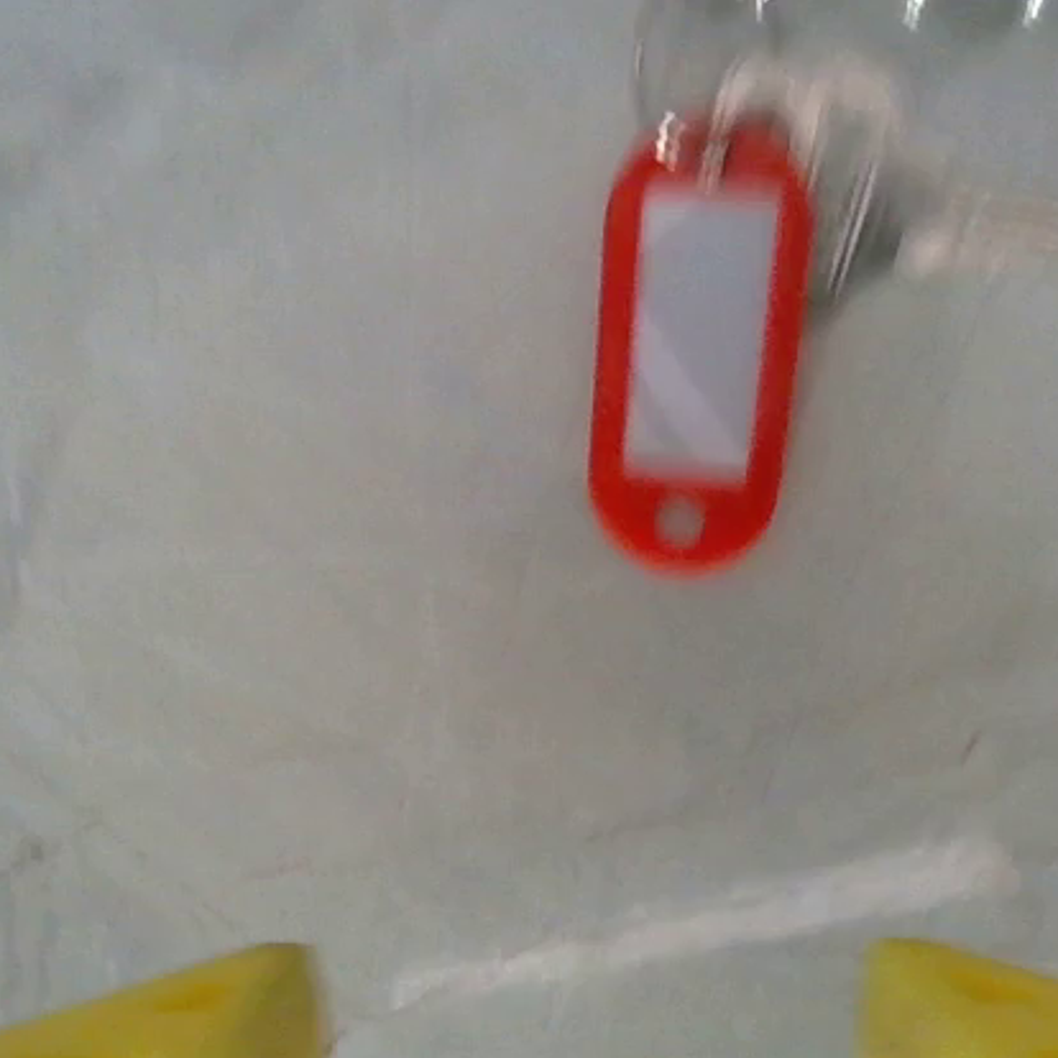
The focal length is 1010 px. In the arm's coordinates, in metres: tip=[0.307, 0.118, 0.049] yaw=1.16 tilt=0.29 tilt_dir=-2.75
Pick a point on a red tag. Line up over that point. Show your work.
Red tag: at (704, 343)
Going straight down, the gripper lands at: (649, 806)
Gap right in the image ~ 0.007 m
Gap up in the image ~ 0.057 m
Image right, in the arm's axes = (cos(yaw), sin(yaw)) = (cos(1.16), sin(1.16)) = (0.399, 0.917)
Image up, in the arm's axes = (-sin(yaw), cos(yaw)) = (-0.917, 0.399)
Move = gap right * image right + gap up * image up = 0.007 * (0.399, 0.917) + 0.057 * (-0.917, 0.399) = (-0.049, 0.029) m
New position = tip + move = (0.307, 0.118) + (-0.049, 0.029) = (0.258, 0.147) m
Length of the move = sqrt((-0.049)**2 + 0.029**2) = 0.057 m
Lined up before the move (within 0.02 m)? 0.057 >= 0.02, so no
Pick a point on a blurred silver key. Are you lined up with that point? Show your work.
Blurred silver key: at (1046, 244)
Going straight down, the gripper lands at: (649, 806)
Gap right in the image ~ 0.042 m
Gap up in the image ~ 0.067 m
Image right, in the arm's axes = (cos(yaw), sin(yaw)) = (cos(1.16), sin(1.16)) = (0.399, 0.917)
Image up, in the arm's axes = (-sin(yaw), cos(yaw)) = (-0.917, 0.399)
Move = gap right * image right + gap up * image up = 0.042 * (0.399, 0.917) + 0.067 * (-0.917, 0.399) = (-0.045, 0.065) m
New position = tip + move = (0.307, 0.118) + (-0.045, 0.065) = (0.262, 0.183) m
Length of the move = sqrt((-0.045)**2 + 0.065**2) = 0.079 m
Lined up (within 0.02 m)? 0.079 >= 0.02, so no
